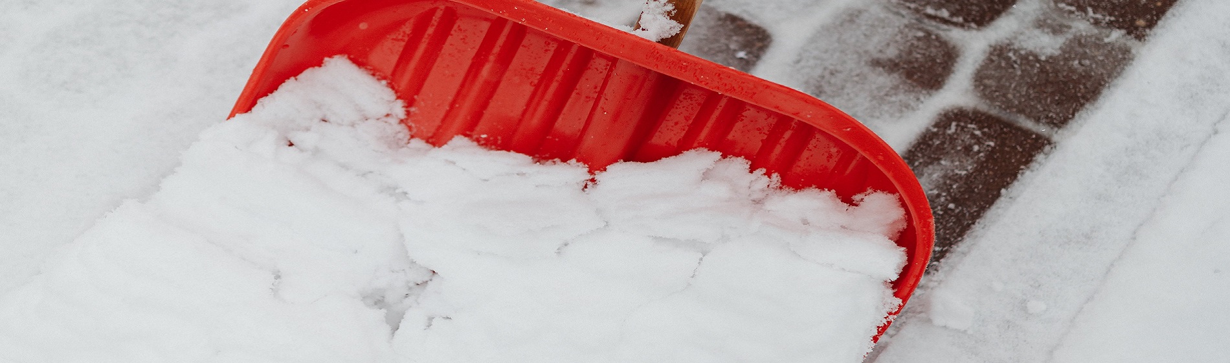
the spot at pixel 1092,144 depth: 0.501 meters
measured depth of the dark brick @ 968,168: 0.501 meters
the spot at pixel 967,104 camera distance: 0.503 meters
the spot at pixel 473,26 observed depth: 0.419 meters
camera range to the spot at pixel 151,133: 0.511 meters
